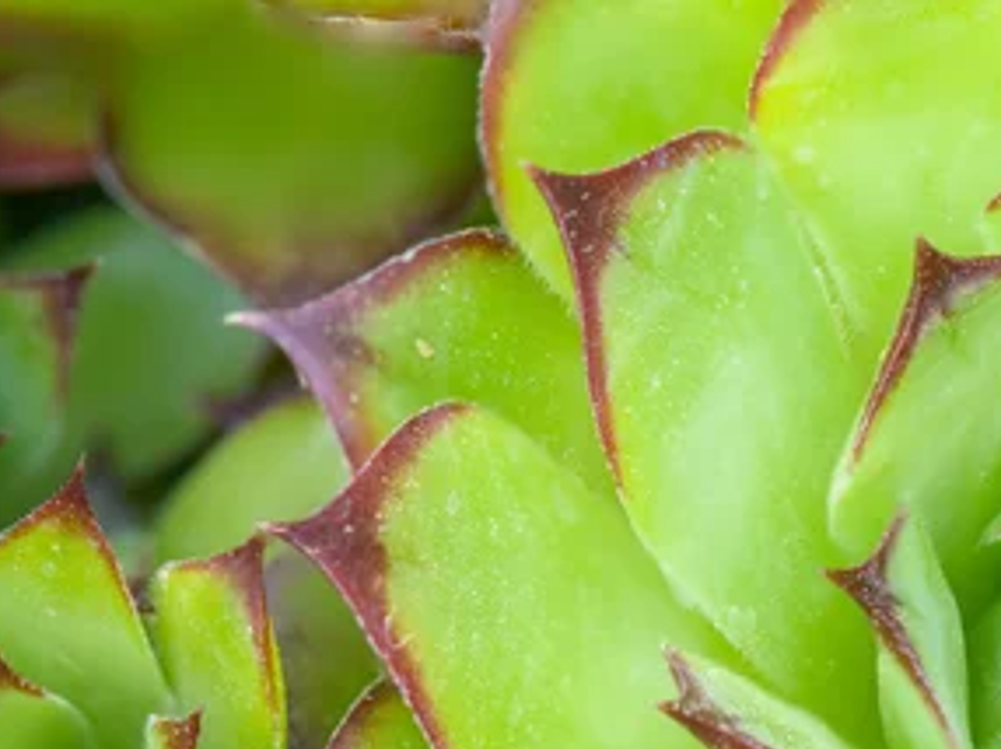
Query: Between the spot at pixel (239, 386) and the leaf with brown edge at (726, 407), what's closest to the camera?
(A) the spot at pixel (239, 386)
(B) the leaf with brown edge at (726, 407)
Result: (B) the leaf with brown edge at (726, 407)
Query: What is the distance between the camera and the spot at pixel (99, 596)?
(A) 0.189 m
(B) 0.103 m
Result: (A) 0.189 m
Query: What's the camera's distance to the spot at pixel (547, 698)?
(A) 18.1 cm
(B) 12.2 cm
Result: (A) 18.1 cm
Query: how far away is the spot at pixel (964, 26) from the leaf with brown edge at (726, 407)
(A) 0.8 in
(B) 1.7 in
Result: (A) 0.8 in
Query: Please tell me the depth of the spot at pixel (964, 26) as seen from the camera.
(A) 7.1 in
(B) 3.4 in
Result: (A) 7.1 in
